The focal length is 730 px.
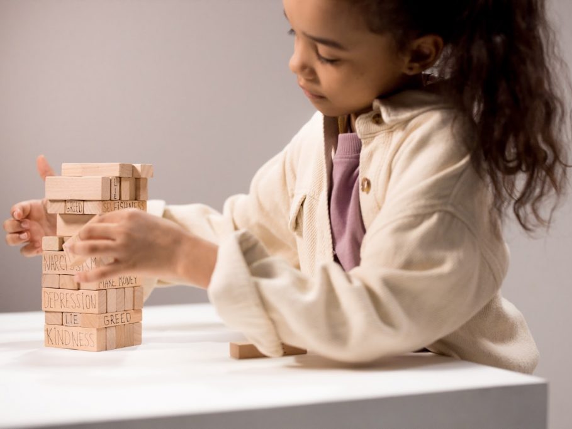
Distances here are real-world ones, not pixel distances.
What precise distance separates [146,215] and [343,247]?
0.87ft

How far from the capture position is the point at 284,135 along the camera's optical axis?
200cm

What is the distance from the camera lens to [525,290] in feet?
6.84

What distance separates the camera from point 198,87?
191 centimetres

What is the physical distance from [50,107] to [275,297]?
126 centimetres

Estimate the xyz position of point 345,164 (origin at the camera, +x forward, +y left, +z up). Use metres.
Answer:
(0.98, -0.08, 0.07)

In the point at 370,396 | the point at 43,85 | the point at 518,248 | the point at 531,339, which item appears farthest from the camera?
the point at 518,248

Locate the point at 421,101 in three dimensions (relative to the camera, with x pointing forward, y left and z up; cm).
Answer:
(89, -17, 14)

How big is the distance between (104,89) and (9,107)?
0.77 ft

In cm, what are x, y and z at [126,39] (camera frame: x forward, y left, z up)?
(184, 41, 45)

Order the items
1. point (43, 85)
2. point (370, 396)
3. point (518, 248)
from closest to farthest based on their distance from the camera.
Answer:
point (370, 396) < point (43, 85) < point (518, 248)

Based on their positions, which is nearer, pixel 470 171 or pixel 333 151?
pixel 470 171

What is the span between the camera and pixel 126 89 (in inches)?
72.8

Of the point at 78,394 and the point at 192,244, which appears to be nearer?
the point at 78,394

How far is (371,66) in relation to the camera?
0.88 m

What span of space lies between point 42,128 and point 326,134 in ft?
3.33

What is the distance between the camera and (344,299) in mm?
746

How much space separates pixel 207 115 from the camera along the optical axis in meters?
1.92

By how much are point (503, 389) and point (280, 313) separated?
9.2 inches

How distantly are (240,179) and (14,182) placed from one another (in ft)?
1.89

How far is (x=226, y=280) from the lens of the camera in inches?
29.2

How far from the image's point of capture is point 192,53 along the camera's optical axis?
1.90 meters

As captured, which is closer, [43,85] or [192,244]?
[192,244]
